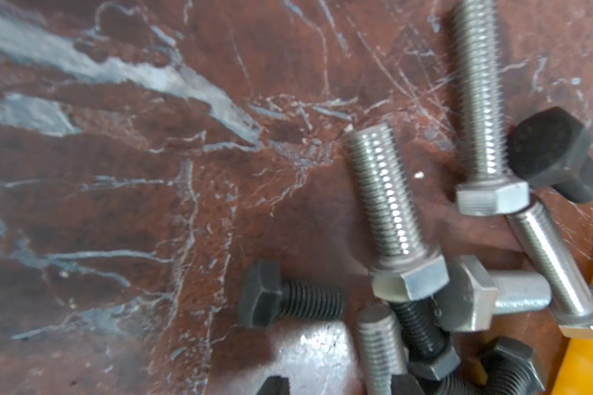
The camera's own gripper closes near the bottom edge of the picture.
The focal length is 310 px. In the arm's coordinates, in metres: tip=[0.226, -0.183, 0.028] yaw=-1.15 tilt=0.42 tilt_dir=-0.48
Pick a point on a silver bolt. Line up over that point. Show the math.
Silver bolt: at (410, 274)
Spot straight below the gripper: (322, 353)
Error right in the image ≈ 0.021 m
Error up in the image ≈ 0.035 m
Image right, in the arm's axes = (cos(yaw), sin(yaw)) = (cos(-1.15), sin(-1.15)) = (0.408, -0.913)
Image up, in the arm's axes = (-sin(yaw), cos(yaw)) = (0.913, 0.408)
Move = error right × image right + error up × image up = 0.021 × (0.408, -0.913) + 0.035 × (0.913, 0.408) = (0.041, -0.005) m
Goal = tip + move = (0.226, -0.183) + (0.041, -0.005) = (0.267, -0.188) m
Length of the move = √(0.041² + (-0.005)²) = 0.041 m
Lined up to begin with (within 0.02 m)? 0.041 ≥ 0.02, so no
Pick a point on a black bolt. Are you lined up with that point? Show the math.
Black bolt: at (548, 142)
Spot straight below the gripper: (322, 353)
Error right in the image ≈ 0.077 m
Error up in the image ≈ 0.071 m
Image right, in the arm's axes = (cos(yaw), sin(yaw)) = (cos(-1.15), sin(-1.15)) = (0.408, -0.913)
Image up, in the arm's axes = (-sin(yaw), cos(yaw)) = (0.913, 0.408)
Move = error right × image right + error up × image up = 0.077 × (0.408, -0.913) + 0.071 × (0.913, 0.408) = (0.096, -0.041) m
Goal = tip + move = (0.226, -0.183) + (0.096, -0.041) = (0.322, -0.224) m
Length of the move = √(0.096² + (-0.041)²) = 0.104 m
Lined up (within 0.02 m)? 0.104 ≥ 0.02, so no
